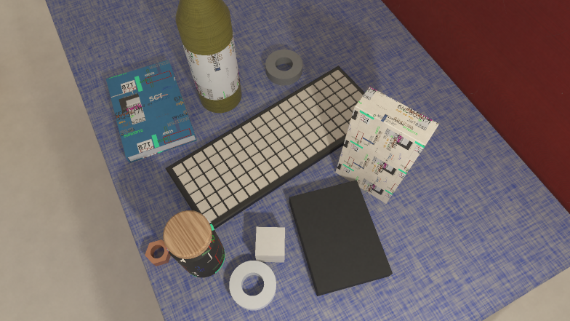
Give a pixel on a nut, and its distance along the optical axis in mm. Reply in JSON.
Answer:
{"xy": [153, 250], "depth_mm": 593}

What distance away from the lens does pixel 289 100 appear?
2.309 feet

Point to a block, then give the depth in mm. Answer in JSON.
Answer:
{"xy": [270, 244], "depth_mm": 567}

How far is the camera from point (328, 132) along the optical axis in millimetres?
679

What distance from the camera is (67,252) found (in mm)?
1302

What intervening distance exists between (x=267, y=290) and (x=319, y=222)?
0.122 metres

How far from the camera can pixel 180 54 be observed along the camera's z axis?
76.9 centimetres

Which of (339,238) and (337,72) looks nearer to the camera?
(339,238)

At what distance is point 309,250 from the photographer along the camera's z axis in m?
0.581

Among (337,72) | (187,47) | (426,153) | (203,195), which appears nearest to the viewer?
(187,47)

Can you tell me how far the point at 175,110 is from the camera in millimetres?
689

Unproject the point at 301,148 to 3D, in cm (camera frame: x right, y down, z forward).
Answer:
(2.7, -1.9, 66.3)

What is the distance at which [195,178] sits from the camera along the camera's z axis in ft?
2.098

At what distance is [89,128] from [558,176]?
145.9 cm

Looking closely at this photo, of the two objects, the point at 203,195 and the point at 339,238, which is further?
the point at 203,195

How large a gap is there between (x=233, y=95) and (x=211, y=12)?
0.178 m

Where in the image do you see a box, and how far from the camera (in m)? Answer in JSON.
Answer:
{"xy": [382, 143], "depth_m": 0.516}

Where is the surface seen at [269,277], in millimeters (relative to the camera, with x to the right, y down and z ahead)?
(-22, 165, 568)

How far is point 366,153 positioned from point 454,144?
216 mm

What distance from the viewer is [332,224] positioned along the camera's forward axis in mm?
598
